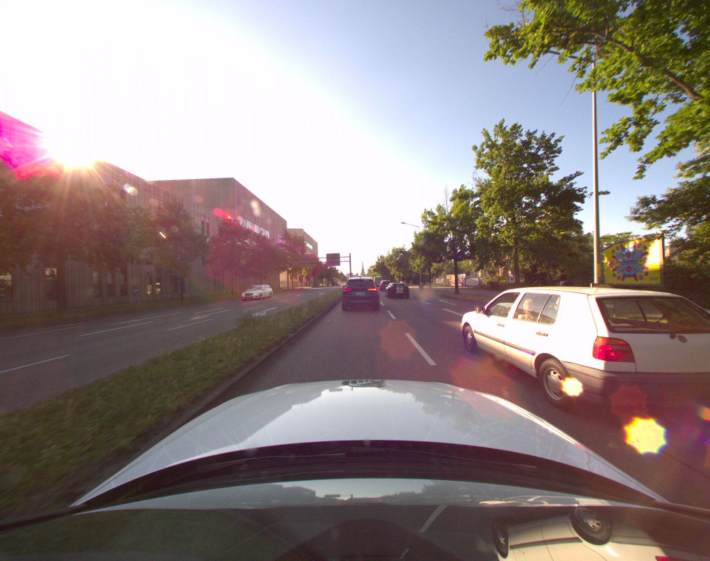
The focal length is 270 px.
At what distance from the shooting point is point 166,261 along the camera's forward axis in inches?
851

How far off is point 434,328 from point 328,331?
335 centimetres

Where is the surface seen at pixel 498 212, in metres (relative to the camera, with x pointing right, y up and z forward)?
(7.38, 3.49, 14.10)

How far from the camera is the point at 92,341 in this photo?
305 inches

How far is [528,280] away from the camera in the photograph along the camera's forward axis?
1060 inches

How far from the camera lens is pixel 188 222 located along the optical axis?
25971 millimetres

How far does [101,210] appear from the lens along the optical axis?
48.7ft

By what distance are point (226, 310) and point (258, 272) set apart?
2658 centimetres

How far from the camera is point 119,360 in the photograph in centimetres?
535

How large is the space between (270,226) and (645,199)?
228 feet

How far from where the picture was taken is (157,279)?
3129 cm

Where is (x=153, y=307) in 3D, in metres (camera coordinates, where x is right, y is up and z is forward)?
(-16.05, -2.16, 20.64)

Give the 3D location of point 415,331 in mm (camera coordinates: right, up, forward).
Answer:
(1667, -1547, 8012)

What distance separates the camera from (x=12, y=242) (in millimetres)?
12798

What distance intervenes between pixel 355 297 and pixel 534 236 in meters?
11.2

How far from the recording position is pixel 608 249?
17368mm

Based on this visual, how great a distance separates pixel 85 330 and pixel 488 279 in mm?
38522

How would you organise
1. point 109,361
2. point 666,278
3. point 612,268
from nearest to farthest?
1. point 109,361
2. point 666,278
3. point 612,268

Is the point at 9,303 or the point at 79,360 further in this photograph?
the point at 9,303

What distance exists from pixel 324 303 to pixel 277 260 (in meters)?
31.7

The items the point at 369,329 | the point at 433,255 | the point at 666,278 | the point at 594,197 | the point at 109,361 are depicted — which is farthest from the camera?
the point at 433,255

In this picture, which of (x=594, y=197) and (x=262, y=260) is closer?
(x=594, y=197)

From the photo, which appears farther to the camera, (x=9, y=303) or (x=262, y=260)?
(x=262, y=260)
